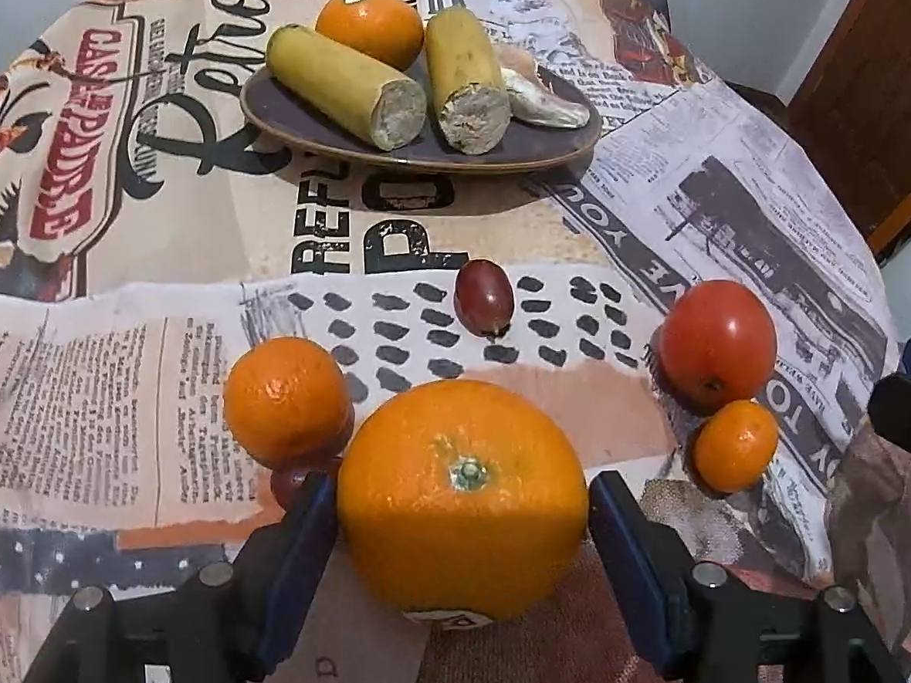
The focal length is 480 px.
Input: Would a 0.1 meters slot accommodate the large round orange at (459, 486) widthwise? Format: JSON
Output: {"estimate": true}
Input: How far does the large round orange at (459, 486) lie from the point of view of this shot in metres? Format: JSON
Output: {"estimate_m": 0.096}
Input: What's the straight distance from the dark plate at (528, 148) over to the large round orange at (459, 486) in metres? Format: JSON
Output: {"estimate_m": 0.181}
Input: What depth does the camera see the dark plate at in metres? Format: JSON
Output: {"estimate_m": 0.218}
